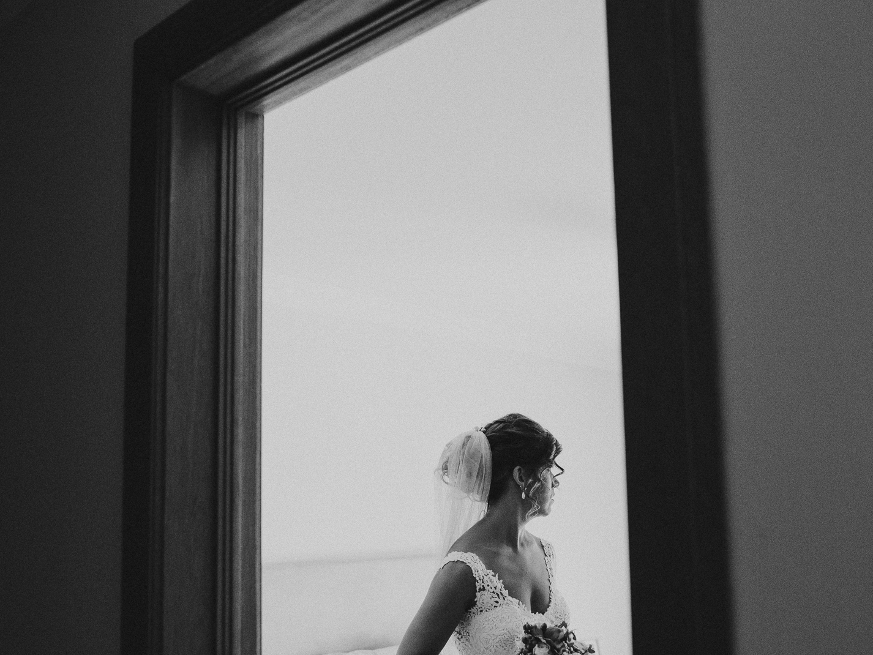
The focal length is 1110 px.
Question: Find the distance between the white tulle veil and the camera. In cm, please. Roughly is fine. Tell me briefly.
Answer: The camera sees the white tulle veil at a depth of 274 cm.

